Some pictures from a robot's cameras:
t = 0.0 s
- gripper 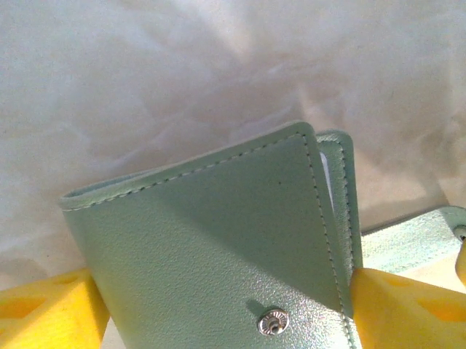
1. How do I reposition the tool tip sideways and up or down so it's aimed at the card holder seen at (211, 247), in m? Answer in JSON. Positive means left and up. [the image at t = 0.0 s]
{"left_m": 0.005, "up_m": 0.024}
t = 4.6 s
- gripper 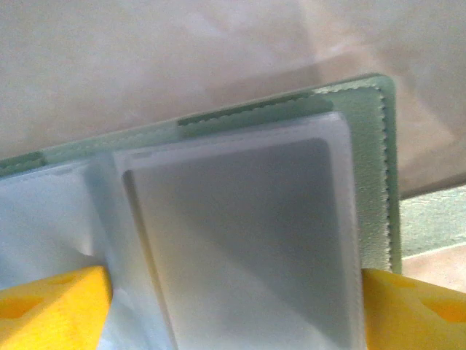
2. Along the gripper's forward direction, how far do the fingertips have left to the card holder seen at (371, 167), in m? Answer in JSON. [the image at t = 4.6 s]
{"value_m": 0.012}
